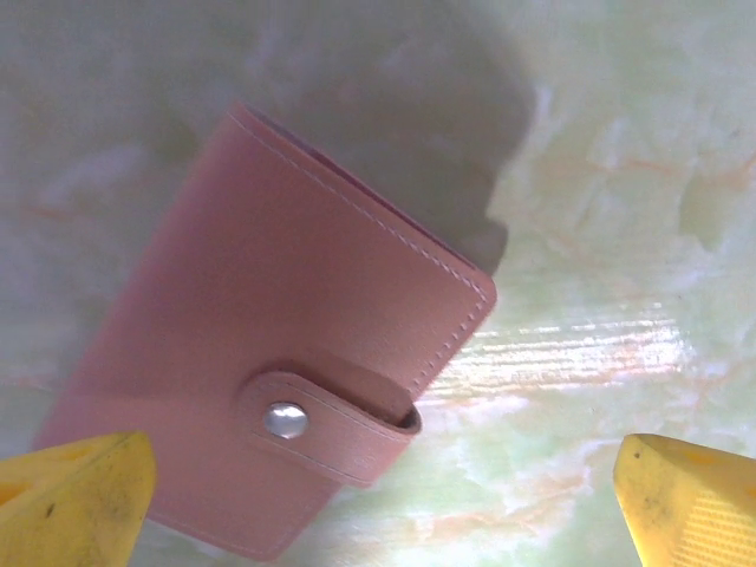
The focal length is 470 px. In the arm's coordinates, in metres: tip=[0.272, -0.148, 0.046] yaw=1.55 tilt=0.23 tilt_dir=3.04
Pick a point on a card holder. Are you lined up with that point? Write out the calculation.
Card holder: pixel (277, 333)
Going straight down, the gripper lands at: (383, 416)
Error right in the image ≈ -0.021 m
Error up in the image ≈ 0.020 m
Image right, in the arm's axes = (cos(yaw), sin(yaw)) = (cos(1.55), sin(1.55)) = (0.021, 1.000)
Image up, in the arm's axes = (-sin(yaw), cos(yaw)) = (-1.000, 0.021)
Move = error right × image right + error up × image up = -0.021 × (0.021, 1.000) + 0.020 × (-1.000, 0.021) = (-0.020, -0.021) m
Goal = tip + move = (0.272, -0.148) + (-0.020, -0.021) = (0.252, -0.169) m
Length of the move = √((-0.020)² + (-0.021)²) = 0.029 m
Lined up (within 0.02 m)? 0.029 ≥ 0.02, so no
